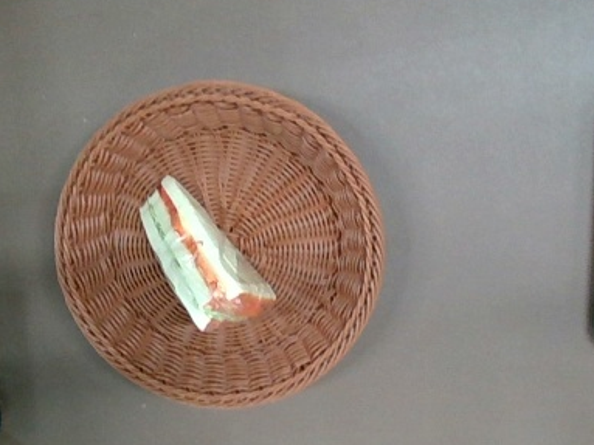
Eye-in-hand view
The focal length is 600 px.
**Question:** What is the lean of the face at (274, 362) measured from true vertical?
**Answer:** roughly 41 deg

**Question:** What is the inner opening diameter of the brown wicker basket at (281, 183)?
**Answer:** roughly 27.4 cm

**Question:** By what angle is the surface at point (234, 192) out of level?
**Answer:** roughly 1 deg

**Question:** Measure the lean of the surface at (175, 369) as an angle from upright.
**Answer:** roughly 36 deg

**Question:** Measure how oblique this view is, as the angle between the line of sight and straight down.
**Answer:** roughly 7 deg

